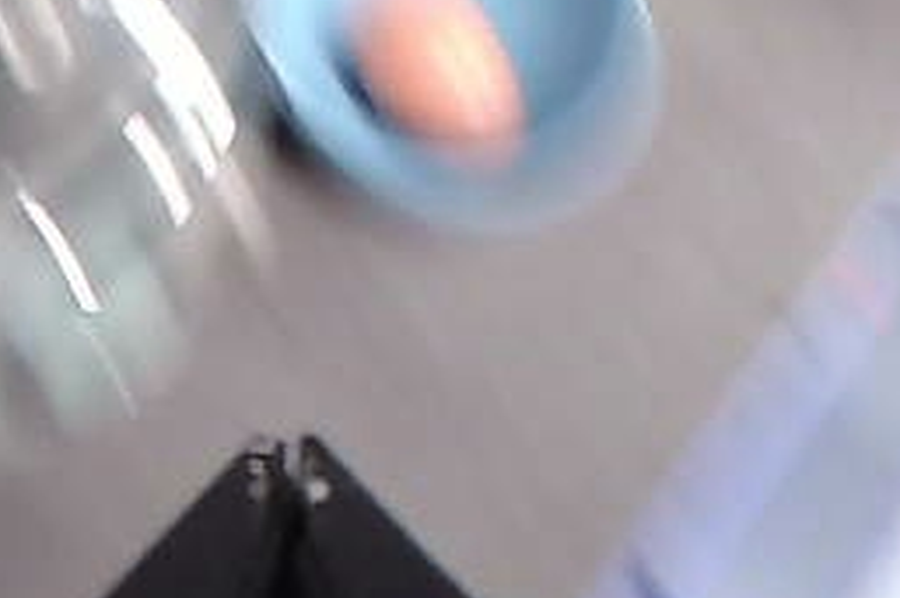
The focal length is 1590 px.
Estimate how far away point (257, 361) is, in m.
0.459
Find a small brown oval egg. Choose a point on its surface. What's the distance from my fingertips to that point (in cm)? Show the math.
Where the fingertips would meet: pixel (284, 490), depth ≈ 13.3 cm
Small brown oval egg: pixel (435, 64), depth ≈ 48.7 cm
Ahead = object depth − fingertip depth = 48.7 − 13.3 = 35.4 cm
Right of the fingertips ≈ 4.6 cm
Down from the fingertips ≈ -5.9 cm
Total distance = √(ahead² + right² + down²) = √(35.4² + 4.6² + (-5.9)²) = 36.2 cm
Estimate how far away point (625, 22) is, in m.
0.506
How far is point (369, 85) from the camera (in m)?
0.489
